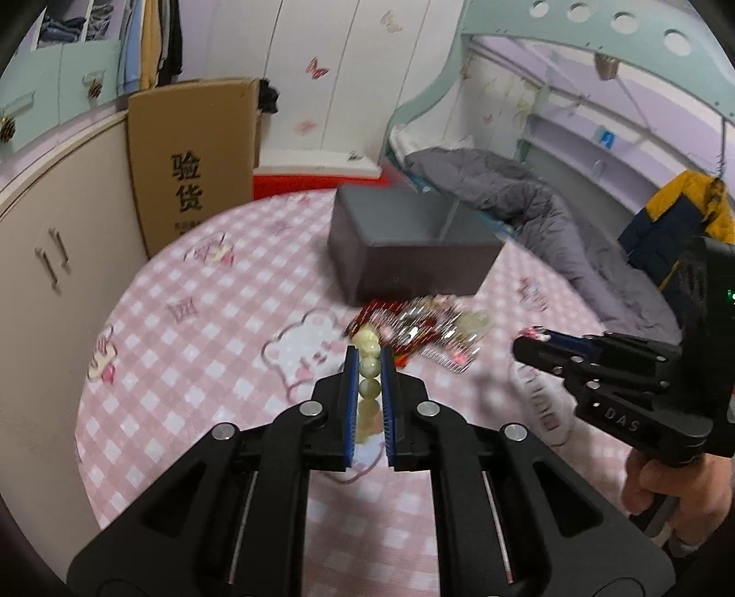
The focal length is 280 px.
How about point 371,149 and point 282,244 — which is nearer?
point 282,244

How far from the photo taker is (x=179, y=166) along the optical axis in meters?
0.707

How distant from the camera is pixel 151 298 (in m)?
0.186

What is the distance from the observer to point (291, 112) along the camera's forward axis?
1301mm

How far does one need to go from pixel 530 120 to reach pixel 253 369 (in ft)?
7.902

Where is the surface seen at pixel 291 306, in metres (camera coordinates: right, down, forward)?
(-0.062, 0.018, 0.220)

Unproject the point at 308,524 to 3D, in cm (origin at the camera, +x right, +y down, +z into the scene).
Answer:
(-3.2, 12.7, 10.7)

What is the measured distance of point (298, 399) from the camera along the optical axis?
16.5cm

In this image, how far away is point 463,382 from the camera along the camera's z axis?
7.90 inches

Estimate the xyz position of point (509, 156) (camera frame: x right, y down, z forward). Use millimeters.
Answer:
(1105, -1013, 1894)

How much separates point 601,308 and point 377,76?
153.3 cm

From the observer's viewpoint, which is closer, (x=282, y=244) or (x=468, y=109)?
(x=282, y=244)

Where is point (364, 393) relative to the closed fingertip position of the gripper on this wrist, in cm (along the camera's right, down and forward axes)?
(-0.2, 1.2, -1.5)

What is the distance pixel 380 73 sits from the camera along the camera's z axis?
127.4cm

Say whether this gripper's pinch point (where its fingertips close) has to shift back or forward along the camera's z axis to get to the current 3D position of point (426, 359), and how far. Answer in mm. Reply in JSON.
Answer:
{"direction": "forward", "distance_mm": 81}

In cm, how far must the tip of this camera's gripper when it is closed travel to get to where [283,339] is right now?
9.1

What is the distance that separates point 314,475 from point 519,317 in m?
0.249

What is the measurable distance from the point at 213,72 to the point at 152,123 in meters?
0.712

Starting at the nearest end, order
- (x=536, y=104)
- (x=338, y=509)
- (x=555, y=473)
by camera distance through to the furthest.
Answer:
1. (x=555, y=473)
2. (x=338, y=509)
3. (x=536, y=104)

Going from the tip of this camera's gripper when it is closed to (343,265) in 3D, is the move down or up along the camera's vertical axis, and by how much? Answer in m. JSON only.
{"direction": "up", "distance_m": 0.051}

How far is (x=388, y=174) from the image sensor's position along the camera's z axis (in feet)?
5.124

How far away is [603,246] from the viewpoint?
973mm

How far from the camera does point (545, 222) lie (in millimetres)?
922

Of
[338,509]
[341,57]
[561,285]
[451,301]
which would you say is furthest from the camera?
[341,57]

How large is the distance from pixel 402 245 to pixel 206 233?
0.682 ft

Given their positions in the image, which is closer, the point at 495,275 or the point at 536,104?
the point at 495,275

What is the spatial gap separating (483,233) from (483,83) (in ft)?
6.097
